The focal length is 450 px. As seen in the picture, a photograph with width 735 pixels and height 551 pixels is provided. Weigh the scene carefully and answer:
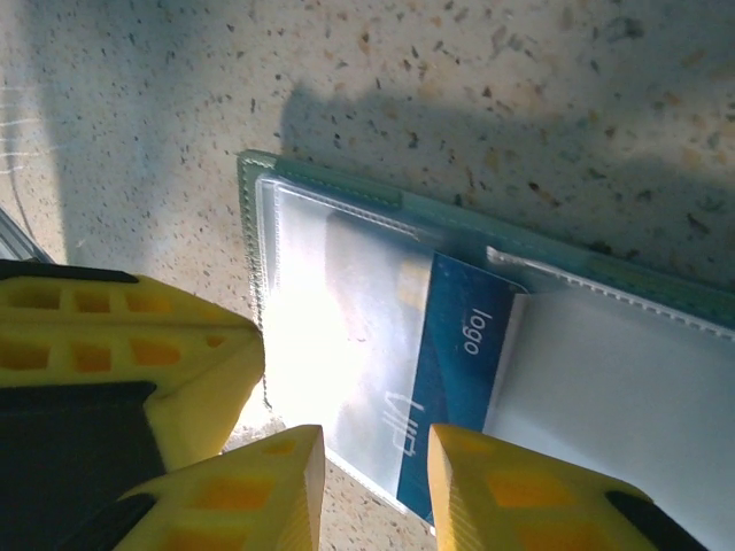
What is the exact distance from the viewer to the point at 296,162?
130 millimetres

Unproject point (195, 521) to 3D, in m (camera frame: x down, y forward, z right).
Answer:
(0.031, 0.058, -0.022)

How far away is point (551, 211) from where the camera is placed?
8.7 centimetres

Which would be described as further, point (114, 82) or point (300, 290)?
point (114, 82)

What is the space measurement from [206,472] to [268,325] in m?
0.088

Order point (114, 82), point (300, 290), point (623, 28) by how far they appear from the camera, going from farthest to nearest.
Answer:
point (114, 82)
point (300, 290)
point (623, 28)

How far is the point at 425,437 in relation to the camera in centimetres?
11.8

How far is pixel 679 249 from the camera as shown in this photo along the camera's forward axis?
0.075 meters

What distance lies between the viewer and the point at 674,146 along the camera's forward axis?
7.1 cm

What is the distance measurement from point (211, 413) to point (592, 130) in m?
0.097

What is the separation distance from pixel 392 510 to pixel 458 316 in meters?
0.097

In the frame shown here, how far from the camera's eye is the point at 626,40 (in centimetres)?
7.0

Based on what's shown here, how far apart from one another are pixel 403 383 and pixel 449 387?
0.015 m

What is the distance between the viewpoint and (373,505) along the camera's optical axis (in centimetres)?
16.7

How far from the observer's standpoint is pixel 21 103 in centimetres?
27.7

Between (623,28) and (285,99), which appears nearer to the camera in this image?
(623,28)

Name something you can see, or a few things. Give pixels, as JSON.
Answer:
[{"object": "clear sleeve", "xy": [346, 288]}]

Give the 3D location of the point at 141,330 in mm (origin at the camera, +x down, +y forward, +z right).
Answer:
(11, 101, -51)
